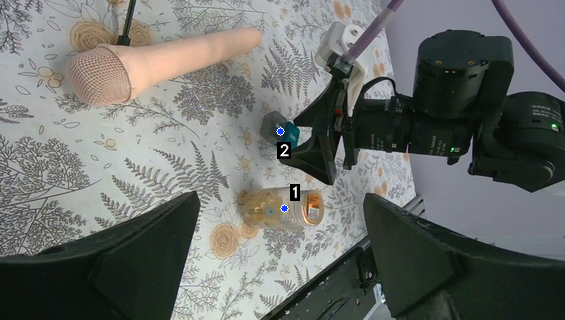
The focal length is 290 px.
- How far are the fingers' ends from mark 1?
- Around 16.5 cm.
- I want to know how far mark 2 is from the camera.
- Around 39.5 cm.
